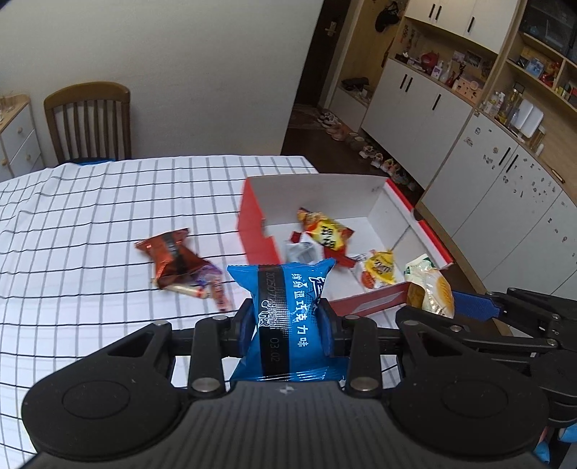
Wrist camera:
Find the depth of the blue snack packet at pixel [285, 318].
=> 11.5 cm.
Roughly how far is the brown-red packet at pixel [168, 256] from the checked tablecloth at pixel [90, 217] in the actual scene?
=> 21.5 cm.
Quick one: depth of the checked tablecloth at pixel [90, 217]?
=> 38.6 cm.
